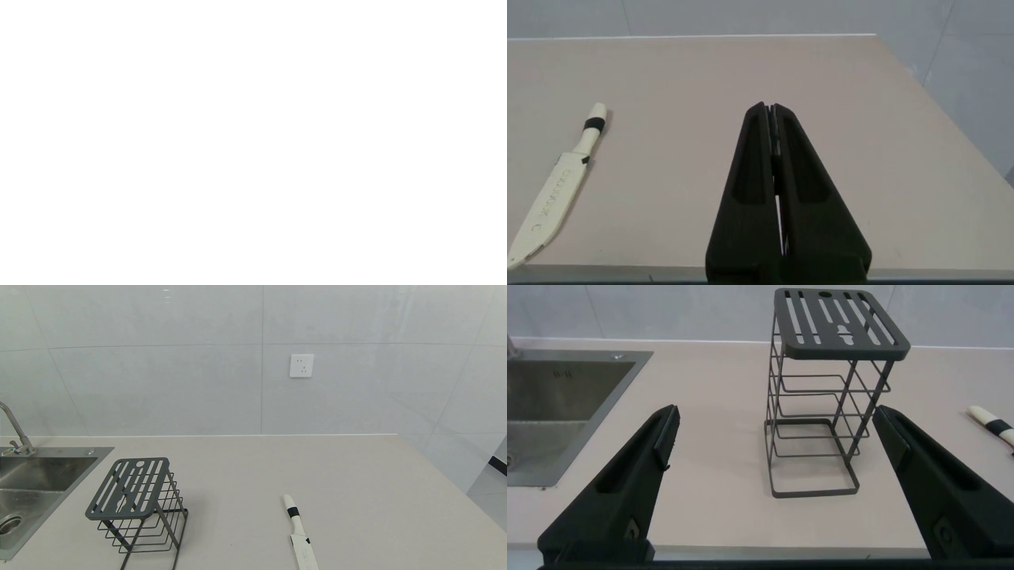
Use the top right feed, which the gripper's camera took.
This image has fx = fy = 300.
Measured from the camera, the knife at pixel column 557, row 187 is 33 cm away.
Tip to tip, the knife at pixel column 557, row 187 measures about 21 cm.
